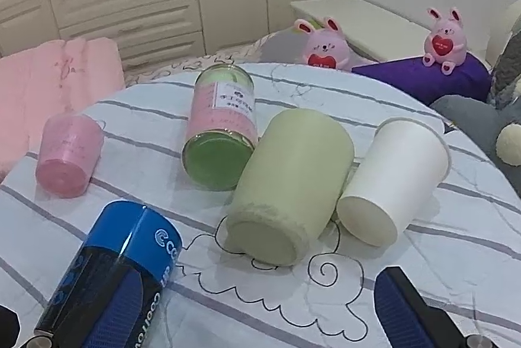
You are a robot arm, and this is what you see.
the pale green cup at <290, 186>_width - 2.7 in
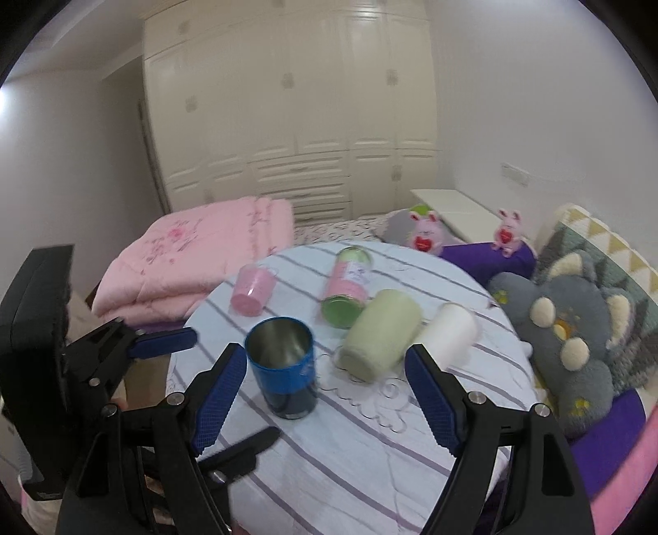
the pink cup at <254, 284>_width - 2.4 in
